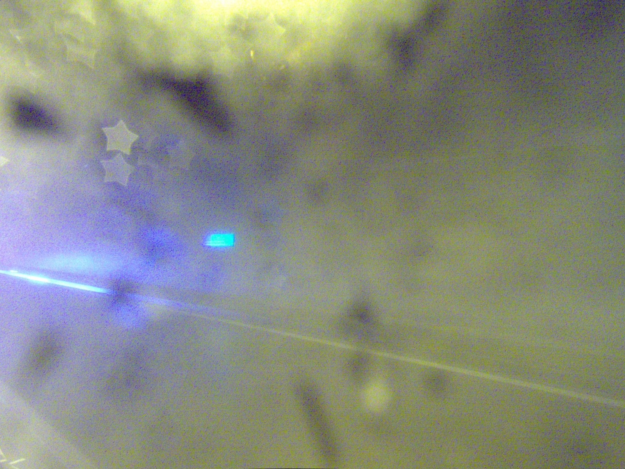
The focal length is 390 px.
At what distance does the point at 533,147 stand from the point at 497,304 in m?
2.15

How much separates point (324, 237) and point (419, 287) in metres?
2.14

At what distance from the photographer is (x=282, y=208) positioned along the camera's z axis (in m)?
8.40

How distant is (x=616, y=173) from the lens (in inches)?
193

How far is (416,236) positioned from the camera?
6503mm

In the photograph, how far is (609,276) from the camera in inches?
193

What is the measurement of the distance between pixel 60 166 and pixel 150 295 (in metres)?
7.96

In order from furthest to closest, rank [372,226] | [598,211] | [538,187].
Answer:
[372,226]
[538,187]
[598,211]

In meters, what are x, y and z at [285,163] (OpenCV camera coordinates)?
(-0.58, -1.46, 8.30)

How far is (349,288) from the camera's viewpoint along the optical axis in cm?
714

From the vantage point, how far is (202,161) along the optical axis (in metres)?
10.0

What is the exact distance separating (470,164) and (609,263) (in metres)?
2.12

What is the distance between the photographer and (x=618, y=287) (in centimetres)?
483

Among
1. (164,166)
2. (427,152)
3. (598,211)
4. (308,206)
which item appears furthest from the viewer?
(164,166)

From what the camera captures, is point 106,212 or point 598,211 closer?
point 598,211

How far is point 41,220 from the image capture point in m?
18.7

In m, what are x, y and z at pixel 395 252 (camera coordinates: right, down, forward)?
(1.41, 0.30, 6.71)

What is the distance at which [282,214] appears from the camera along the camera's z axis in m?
8.42

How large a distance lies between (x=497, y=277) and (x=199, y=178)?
7466 mm

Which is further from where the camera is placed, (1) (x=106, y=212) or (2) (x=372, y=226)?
(1) (x=106, y=212)

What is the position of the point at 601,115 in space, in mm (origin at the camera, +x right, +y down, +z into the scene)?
(3573, -1429, 4996)

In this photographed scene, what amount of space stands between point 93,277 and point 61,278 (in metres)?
1.89
